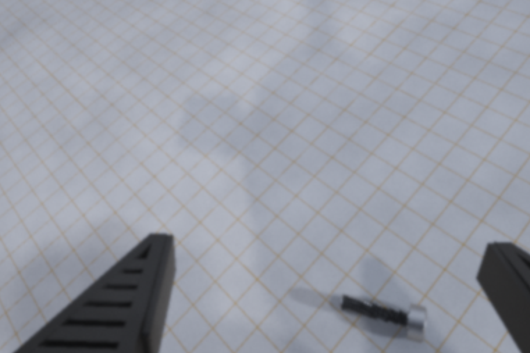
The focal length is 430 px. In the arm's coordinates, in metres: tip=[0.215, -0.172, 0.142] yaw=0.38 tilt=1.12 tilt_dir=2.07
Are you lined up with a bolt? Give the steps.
Bolt: at (388, 316)
Where the gripper would land if lowered straight down: (342, 317)
Error right in the image ≈ 0.015 m
Error up in the image ≈ -0.002 m
Image right, in the arm's axes = (cos(yaw), sin(yaw)) = (cos(0.38), sin(0.38)) = (0.929, 0.371)
Image up, in the arm's axes = (-sin(yaw), cos(yaw)) = (-0.371, 0.929)
Move = error right × image right + error up × image up = 0.015 × (0.929, 0.371) + (-0.002) × (-0.371, 0.929) = (0.015, 0.004) m
Target = tip + move = (0.215, -0.172) + (0.015, 0.004) = (0.230, -0.168) m
Length of the move = √(0.015² + 0.004²) = 0.016 m
Lined up (within 0.02 m)? 0.016 < 0.02, so yes
